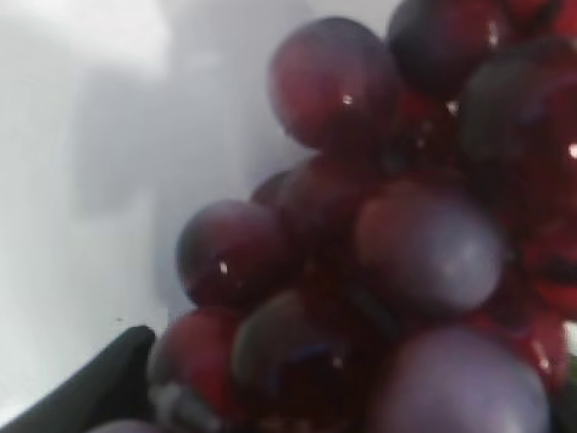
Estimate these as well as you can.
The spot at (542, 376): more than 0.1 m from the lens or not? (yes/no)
no
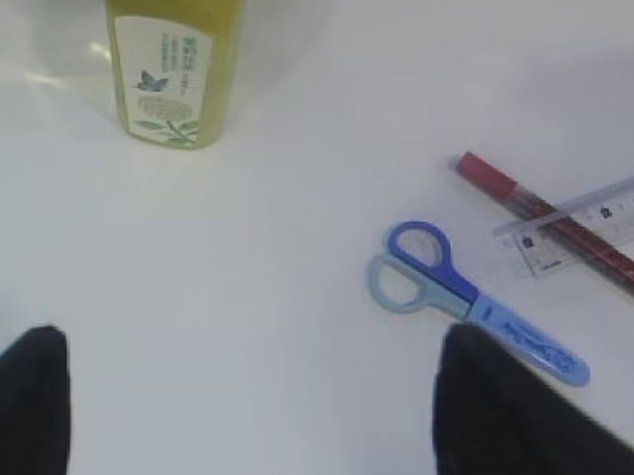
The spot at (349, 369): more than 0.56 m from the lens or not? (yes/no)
no
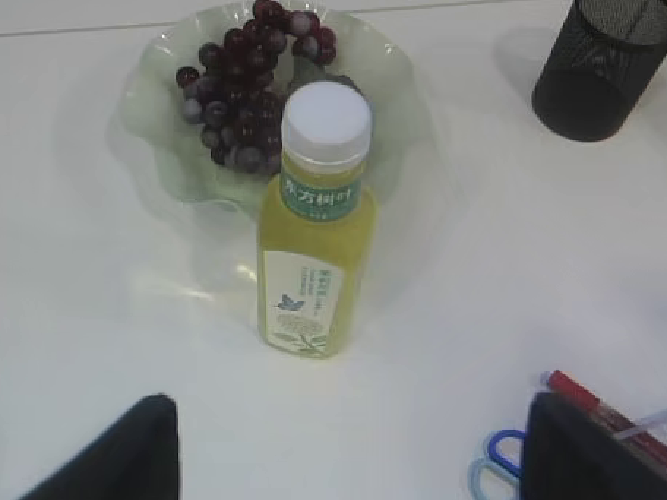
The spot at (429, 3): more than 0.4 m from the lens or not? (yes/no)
yes
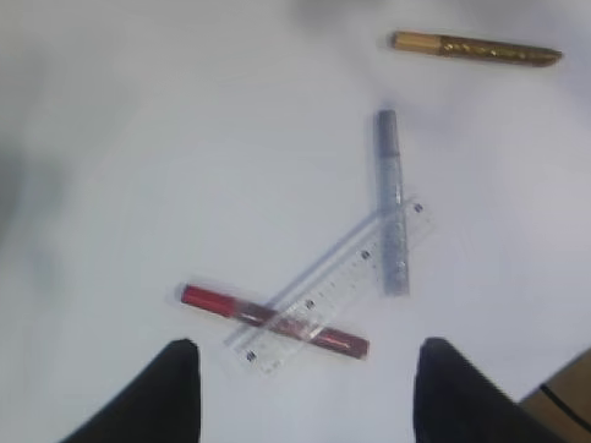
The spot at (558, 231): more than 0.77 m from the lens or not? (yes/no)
no
